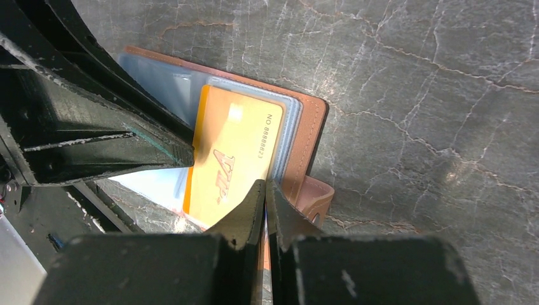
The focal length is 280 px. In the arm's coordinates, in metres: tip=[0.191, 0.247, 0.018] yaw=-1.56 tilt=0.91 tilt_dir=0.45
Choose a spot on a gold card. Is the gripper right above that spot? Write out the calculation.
Gold card: at (238, 120)
Going straight down, the gripper lands at: (274, 181)
Gap right in the picture ≈ -0.019 m
Gap up in the picture ≈ 0.035 m
Picture right, in the arm's axes = (cos(yaw), sin(yaw)) = (cos(-1.56), sin(-1.56)) = (0.011, -1.000)
Picture up, in the arm's axes = (-sin(yaw), cos(yaw)) = (1.000, 0.011)
Move = gap right * picture right + gap up * picture up = -0.019 * (0.011, -1.000) + 0.035 * (1.000, 0.011) = (0.035, 0.019) m
Target = tip + move = (0.191, 0.247) + (0.035, 0.019) = (0.226, 0.266) m
Distance to move = sqrt(0.035^2 + 0.019^2) = 0.040 m
Lined up (within 0.02 m)? 0.040 >= 0.02, so no
